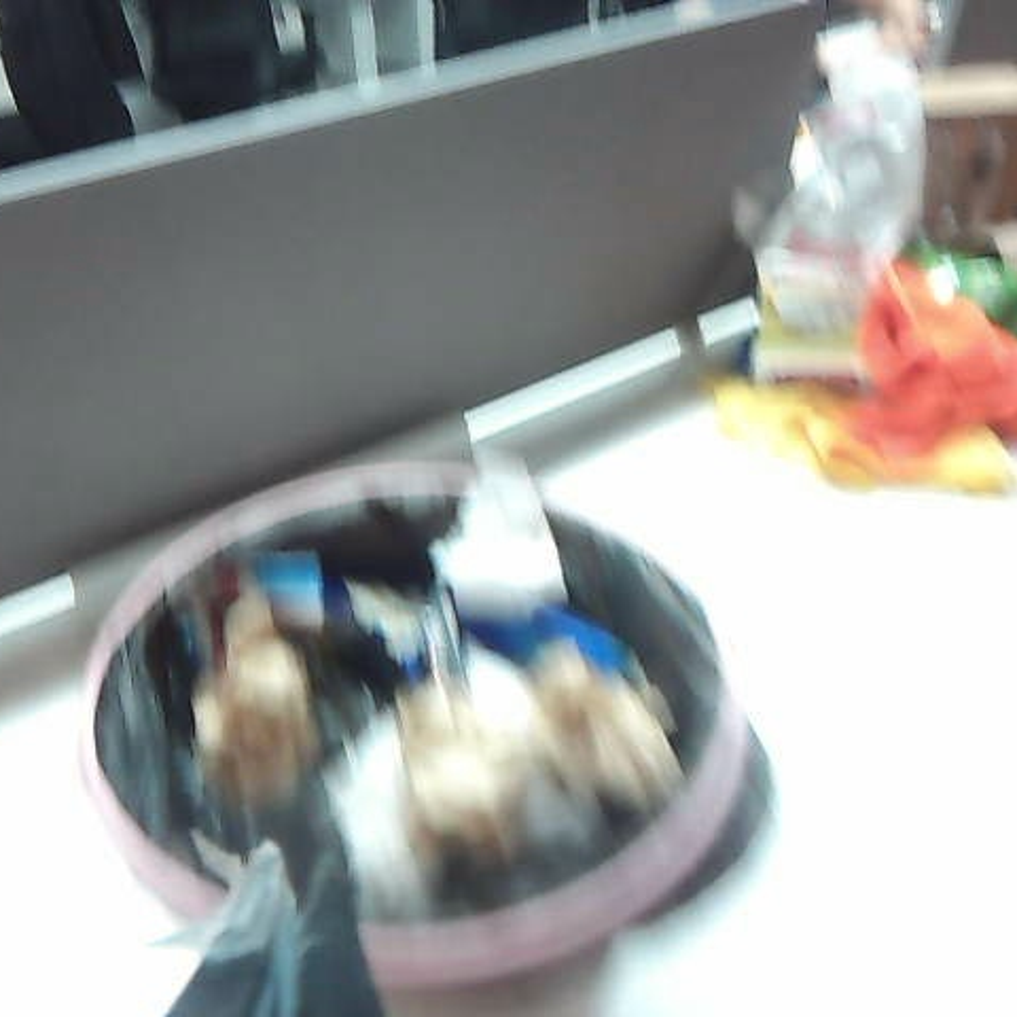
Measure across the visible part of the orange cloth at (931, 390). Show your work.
Physical size ≈ 14.7 cm
Edge pixels: (892, 454), (981, 310)
Size in the image = √((981 - 892)² + (454 - 310)²) = 169 px
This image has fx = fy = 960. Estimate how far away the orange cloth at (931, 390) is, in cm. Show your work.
Distance from the camera = focal length × physical size / size in the image = 960 × 14.7 / 169 = 83.5 cm
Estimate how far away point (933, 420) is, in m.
0.840
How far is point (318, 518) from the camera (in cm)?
45.2
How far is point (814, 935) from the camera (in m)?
0.545
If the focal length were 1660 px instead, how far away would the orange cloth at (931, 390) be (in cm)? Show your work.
Distance from the camera = focal length × physical size / size in the image = 1660 × 14.7 / 169 = 144.4 cm
